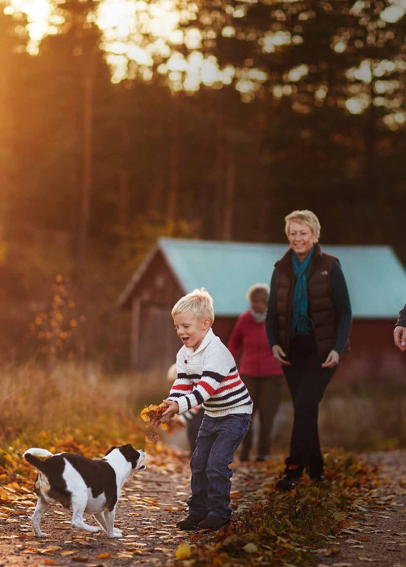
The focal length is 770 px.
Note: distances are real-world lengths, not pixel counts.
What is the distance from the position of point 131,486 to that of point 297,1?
31.8 meters

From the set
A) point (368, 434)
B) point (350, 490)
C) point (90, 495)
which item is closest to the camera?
point (90, 495)

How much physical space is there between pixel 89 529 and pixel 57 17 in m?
31.4

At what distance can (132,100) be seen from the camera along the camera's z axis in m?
38.1

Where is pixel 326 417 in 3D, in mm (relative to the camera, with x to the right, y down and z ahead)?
(2480, 2686, 15383)

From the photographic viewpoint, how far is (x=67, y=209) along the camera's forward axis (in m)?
45.9

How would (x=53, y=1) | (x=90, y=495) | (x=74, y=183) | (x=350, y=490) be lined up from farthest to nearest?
(x=74, y=183) → (x=53, y=1) → (x=350, y=490) → (x=90, y=495)

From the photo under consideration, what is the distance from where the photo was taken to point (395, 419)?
1562 cm

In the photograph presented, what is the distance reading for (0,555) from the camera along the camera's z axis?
14.8ft

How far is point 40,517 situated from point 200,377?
1.37 meters

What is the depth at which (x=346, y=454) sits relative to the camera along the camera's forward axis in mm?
9461

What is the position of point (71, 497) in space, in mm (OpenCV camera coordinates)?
(-784, 1279, 4586)

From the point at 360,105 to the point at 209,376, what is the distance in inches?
1331

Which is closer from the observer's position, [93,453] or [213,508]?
[213,508]

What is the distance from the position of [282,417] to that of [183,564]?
14.0 meters

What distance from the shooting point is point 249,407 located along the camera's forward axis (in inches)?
210

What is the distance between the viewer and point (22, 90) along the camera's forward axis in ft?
133

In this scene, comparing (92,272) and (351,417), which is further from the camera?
(92,272)

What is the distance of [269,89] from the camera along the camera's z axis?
36750 mm

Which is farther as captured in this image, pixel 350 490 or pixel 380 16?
pixel 380 16

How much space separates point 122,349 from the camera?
106 ft

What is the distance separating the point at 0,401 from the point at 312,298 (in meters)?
3.65

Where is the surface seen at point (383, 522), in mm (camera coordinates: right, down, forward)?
(1346, 1786, 5742)
